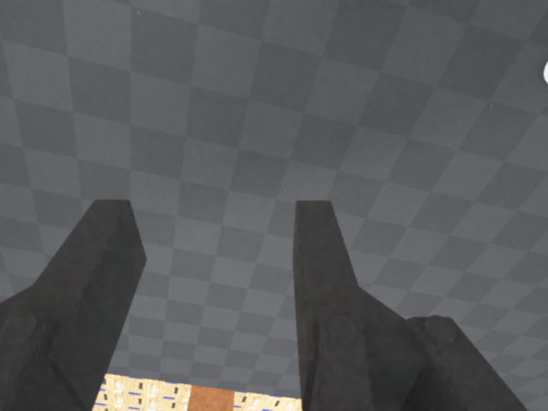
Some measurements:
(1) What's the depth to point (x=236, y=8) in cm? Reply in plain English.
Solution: That's 15.6 centimeters.
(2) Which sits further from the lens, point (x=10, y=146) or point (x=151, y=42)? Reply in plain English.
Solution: Point (x=10, y=146) sits farther back.
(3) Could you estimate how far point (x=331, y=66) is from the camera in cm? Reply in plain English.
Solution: Somewhere near 17.0 centimeters.
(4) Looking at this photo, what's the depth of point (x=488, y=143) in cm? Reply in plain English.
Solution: Approximately 19.3 centimeters.
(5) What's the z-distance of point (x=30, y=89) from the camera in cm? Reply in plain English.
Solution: About 17.9 centimeters.
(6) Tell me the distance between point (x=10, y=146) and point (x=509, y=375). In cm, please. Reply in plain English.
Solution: About 42.5 centimeters.
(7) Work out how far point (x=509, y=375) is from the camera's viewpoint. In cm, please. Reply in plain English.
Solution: The camera is 33.9 centimeters from point (x=509, y=375).
